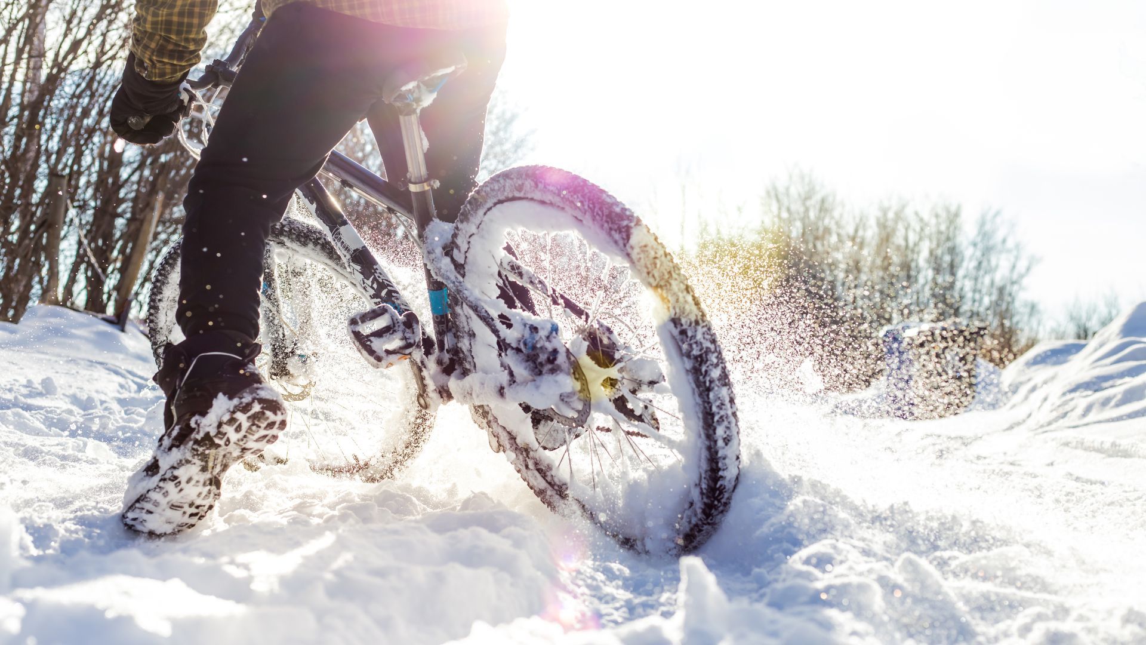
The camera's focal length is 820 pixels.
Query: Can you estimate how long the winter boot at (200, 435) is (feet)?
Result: It's about 1.0ft long.
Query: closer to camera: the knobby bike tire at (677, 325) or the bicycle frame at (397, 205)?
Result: Should be the knobby bike tire.
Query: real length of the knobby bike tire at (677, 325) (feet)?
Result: Best guess, 1.9ft.
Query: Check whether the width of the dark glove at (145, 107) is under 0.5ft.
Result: Yes.
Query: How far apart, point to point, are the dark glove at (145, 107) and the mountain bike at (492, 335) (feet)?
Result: Best guess: 2.3ft.
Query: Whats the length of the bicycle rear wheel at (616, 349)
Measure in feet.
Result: It's about 2.2ft long.
